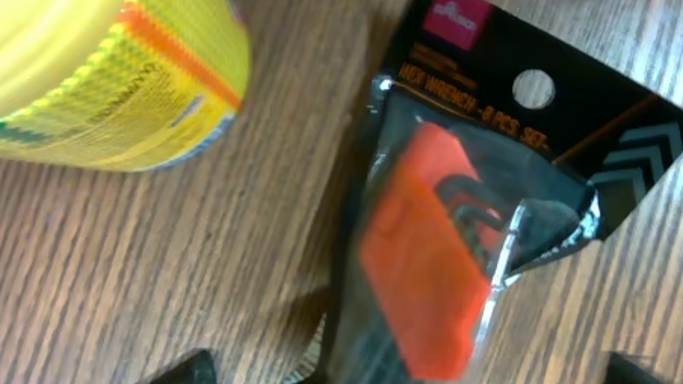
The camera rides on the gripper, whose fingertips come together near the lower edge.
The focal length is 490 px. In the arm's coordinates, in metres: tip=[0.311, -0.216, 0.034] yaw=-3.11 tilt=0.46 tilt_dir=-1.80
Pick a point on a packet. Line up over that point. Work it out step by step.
Packet: at (499, 180)
Spot straight below the gripper: (398, 346)
Offset right in the picture ~ 0.024 m
Offset up in the picture ~ 0.039 m
Picture right, in the arm's axes = (cos(yaw), sin(yaw)) = (cos(-3.11), sin(-3.11)) = (-1.000, -0.032)
Picture up, in the arm's axes = (-sin(yaw), cos(yaw)) = (0.032, -1.000)
Move = offset right * picture right + offset up * picture up = 0.024 * (-1.000, -0.032) + 0.039 * (0.032, -1.000) = (-0.023, -0.040) m
Goal = tip + move = (0.311, -0.216) + (-0.023, -0.040) = (0.288, -0.256) m
Distance to move = sqrt((-0.023)**2 + (-0.040)**2) = 0.046 m
Lined up before the move (within 0.02 m)? 0.046 >= 0.02, so no
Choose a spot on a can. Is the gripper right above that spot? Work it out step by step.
Can: at (89, 41)
Spot straight below the gripper: (398, 346)
Offset right in the picture ~ -0.048 m
Offset up in the picture ~ 0.056 m
Picture right, in the arm's axes = (cos(yaw), sin(yaw)) = (cos(-3.11), sin(-3.11)) = (-1.000, -0.032)
Picture up, in the arm's axes = (-sin(yaw), cos(yaw)) = (0.032, -1.000)
Move = offset right * picture right + offset up * picture up = -0.048 * (-1.000, -0.032) + 0.056 * (0.032, -1.000) = (0.050, -0.054) m
Goal = tip + move = (0.311, -0.216) + (0.050, -0.054) = (0.361, -0.270) m
Distance to move = sqrt(0.050**2 + (-0.054)**2) = 0.074 m
Lined up (within 0.02 m)? 0.074 >= 0.02, so no
